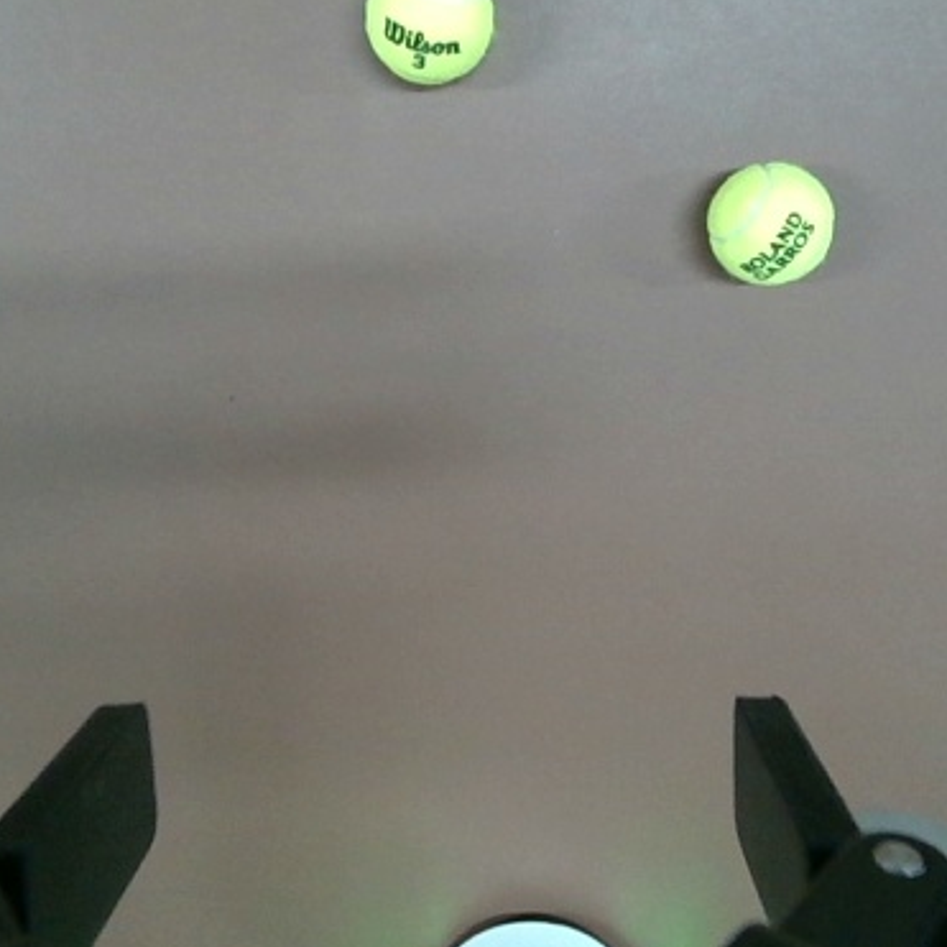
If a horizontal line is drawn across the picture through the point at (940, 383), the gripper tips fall below it.
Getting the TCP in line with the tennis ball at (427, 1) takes 27mm left and 200mm up.
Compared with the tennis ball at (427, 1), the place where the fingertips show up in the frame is lower.
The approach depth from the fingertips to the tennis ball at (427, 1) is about 364mm.
